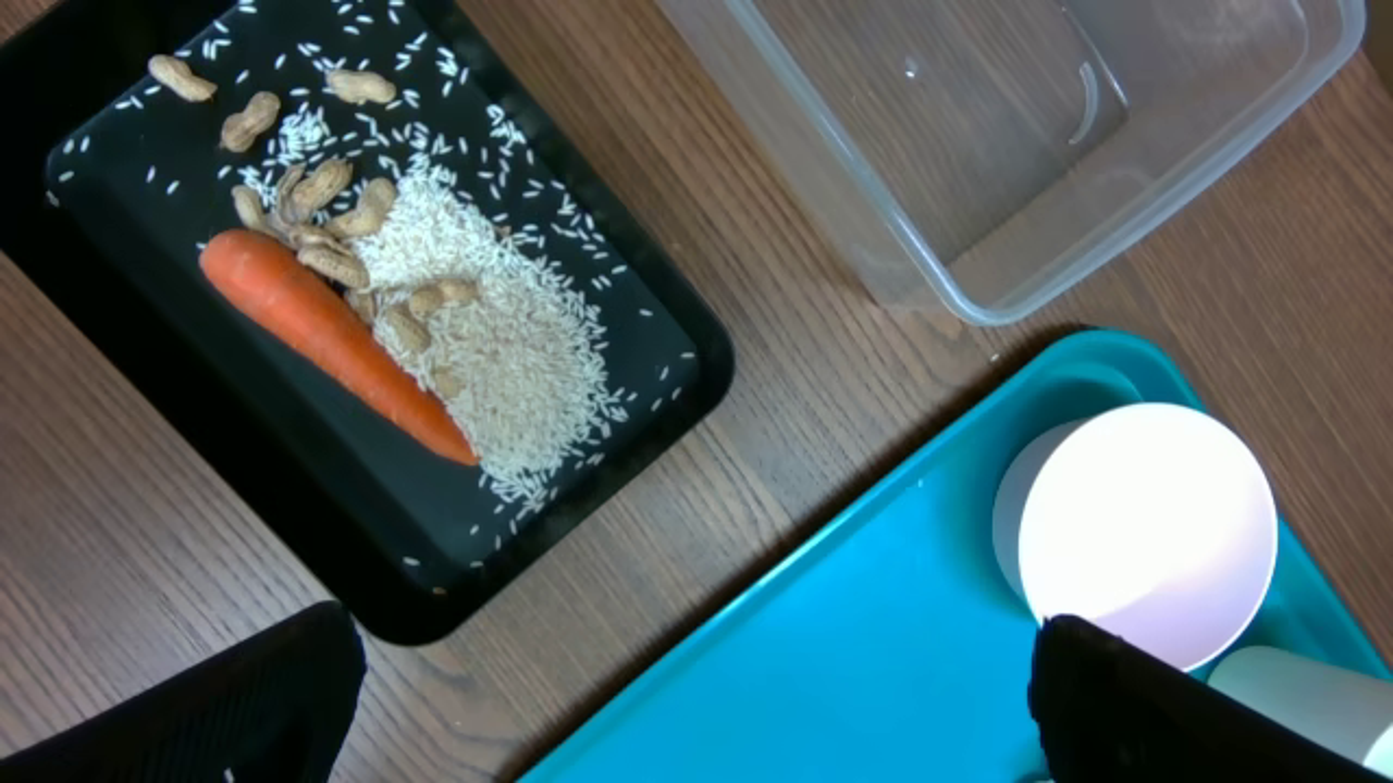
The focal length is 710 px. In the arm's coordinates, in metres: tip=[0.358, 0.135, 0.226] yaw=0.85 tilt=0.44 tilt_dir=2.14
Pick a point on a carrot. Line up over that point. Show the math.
Carrot: at (273, 290)
Spot straight below the gripper: (631, 450)
Gap right in the picture ≈ -0.143 m
Gap up in the picture ≈ 0.067 m
Picture right, in the arm's axes = (cos(yaw), sin(yaw)) = (cos(0.85), sin(0.85)) = (0.660, 0.751)
Picture up, in the arm's axes = (-sin(yaw), cos(yaw)) = (-0.751, 0.660)
Move = gap right · picture right + gap up · picture up = -0.143 · (0.660, 0.751) + 0.067 · (-0.751, 0.660) = (-0.145, -0.063) m
New position = tip + move = (0.358, 0.135) + (-0.145, -0.063) = (0.213, 0.072) m
Length of the move = √((-0.145)² + (-0.063)²) = 0.158 m
Lined up to begin with (within 0.02 m)? 0.158 ≥ 0.02, so no
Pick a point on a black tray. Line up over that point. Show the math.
Black tray: at (273, 425)
Spot straight below the gripper: (631, 450)
Gap right in the picture ≈ -0.155 m
Gap up in the picture ≈ 0.011 m
Picture right, in the arm's axes = (cos(yaw), sin(yaw)) = (cos(0.85), sin(0.85)) = (0.660, 0.751)
Picture up, in the arm's axes = (-sin(yaw), cos(yaw)) = (-0.751, 0.660)
Move = gap right · picture right + gap up · picture up = -0.155 · (0.660, 0.751) + 0.011 · (-0.751, 0.660) = (-0.111, -0.109) m
New position = tip + move = (0.358, 0.135) + (-0.111, -0.109) = (0.247, 0.026) m
Length of the move = √((-0.111)² + (-0.109)²) = 0.156 m
Lined up to begin with (within 0.02 m)? 0.156 ≥ 0.02, so no
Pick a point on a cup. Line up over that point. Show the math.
Cup: at (1135, 512)
Spot straight below the gripper: (631, 450)
Gap right in the picture ≈ 0.237 m
Gap up in the picture ≈ -0.029 m
Picture right, in the arm's axes = (cos(yaw), sin(yaw)) = (cos(0.85), sin(0.85)) = (0.660, 0.751)
Picture up, in the arm's axes = (-sin(yaw), cos(yaw)) = (-0.751, 0.660)
Move = gap right · picture right + gap up · picture up = 0.237 · (0.660, 0.751) + (-0.029) · (-0.751, 0.660) = (0.178, 0.159) m
New position = tip + move = (0.358, 0.135) + (0.178, 0.159) = (0.536, 0.294) m
Length of the move = √(0.178² + 0.159²) = 0.239 m
Lined up to begin with (within 0.02 m)? 0.239 ≥ 0.02, so no
